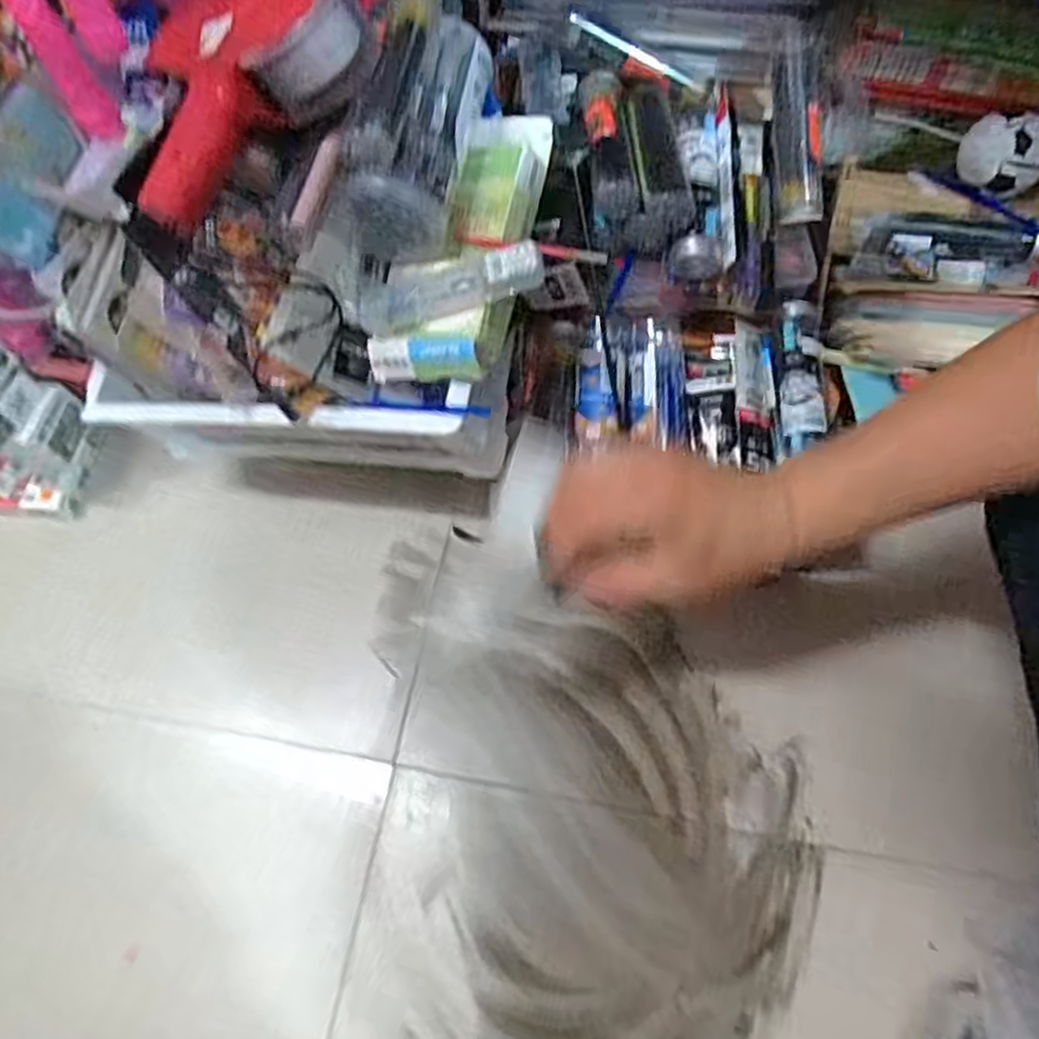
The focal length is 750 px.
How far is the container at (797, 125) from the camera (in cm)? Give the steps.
Opposite edges: (792, 28), (798, 224)
Physical size ~ 14.4 cm
Apparent size = sqrt((798 - 792)**2 + (224 - 28)**2) = 196 px
Depth = focal length * physical size / apparent size = 750 * 14.4 / 196 = 55.1 cm
